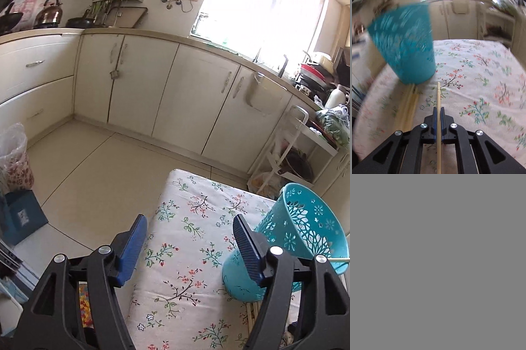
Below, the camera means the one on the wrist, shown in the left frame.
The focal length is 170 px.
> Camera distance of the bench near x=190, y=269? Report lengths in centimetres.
21.2 centimetres
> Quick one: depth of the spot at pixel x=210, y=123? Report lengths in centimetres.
99.2 centimetres
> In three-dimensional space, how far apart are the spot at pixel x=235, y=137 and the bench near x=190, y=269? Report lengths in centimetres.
95.5 centimetres
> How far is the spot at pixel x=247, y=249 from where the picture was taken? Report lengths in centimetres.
7.9 centimetres
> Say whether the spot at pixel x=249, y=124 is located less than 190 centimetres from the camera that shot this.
yes
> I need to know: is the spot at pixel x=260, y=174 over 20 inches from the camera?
yes
